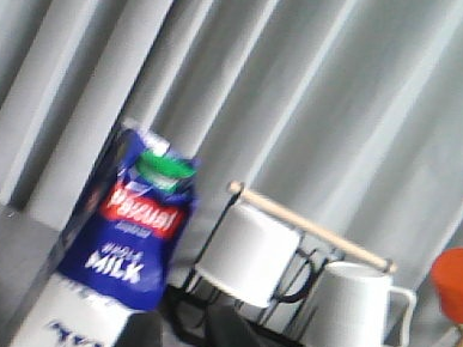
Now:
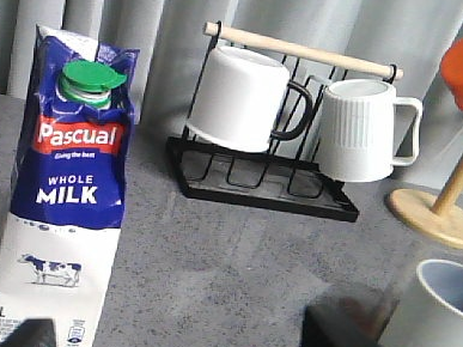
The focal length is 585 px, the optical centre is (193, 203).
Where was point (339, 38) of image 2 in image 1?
[338, 228]
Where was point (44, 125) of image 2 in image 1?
[118, 193]
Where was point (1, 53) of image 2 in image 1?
[29, 174]
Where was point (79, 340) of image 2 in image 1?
out of view
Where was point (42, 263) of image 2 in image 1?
[67, 335]
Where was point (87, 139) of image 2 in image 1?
[149, 217]
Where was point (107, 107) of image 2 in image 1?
[171, 193]
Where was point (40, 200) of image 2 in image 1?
[88, 265]
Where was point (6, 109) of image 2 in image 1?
[23, 222]
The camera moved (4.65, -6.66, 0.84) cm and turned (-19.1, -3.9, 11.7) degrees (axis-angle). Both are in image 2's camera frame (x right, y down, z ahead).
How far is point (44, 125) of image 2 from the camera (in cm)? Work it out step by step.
In image 1: (118, 193)
Lens distortion: small
With the camera's turn undone = (118, 193) rotated by (19.1, 3.9, -11.7) degrees = (134, 4)
Shift in y = 4 − 125 = -121 px
Pixels from centre = 4 − 203 = -199 px
Depth = (focal length × move down − pixels from centre × move ahead) / shift = (585 × (-6.66) − (-199) × 0.84) / (-121) = (-3896.1 − (-167.16)) / (-121) = -3728.94 / (-121) = 30.8 cm
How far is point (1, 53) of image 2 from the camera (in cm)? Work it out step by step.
In image 1: (29, 174)
Lens distortion: small
With the camera's turn undone = (29, 174) rotated by (19.1, 3.9, -11.7) degrees = (39, 4)
Shift in y = 4 − 53 = -49 px
Pixels from centre = 4 − 203 = -199 px
Depth = (focal length × move down − pixels from centre × move ahead) / shift = (585 × (-6.66) − (-199) × 0.84) / (-49) = (-3896.1 − (-167.16)) / (-49) = -3728.94 / (-49) = 76.1 cm
